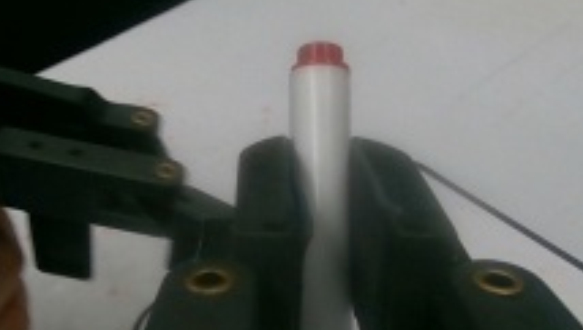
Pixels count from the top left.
**From the camera, how far is point [369, 107], in centimeters? Leave out the unit.**
34.8

**Along the camera's optical axis, how much farther is point [77, 230] than point [309, 246], in centimeters? Leave out the unit.**
8.1

**Based on this photo, what's the distance between point [309, 246] and point [369, 107], in centimeters? Leave out the unit.**
25.8

**Estimate the depth separation of point [58, 99] relative to point [363, 260]. Report lengths in centimeters. Leave out the unit.**
9.3

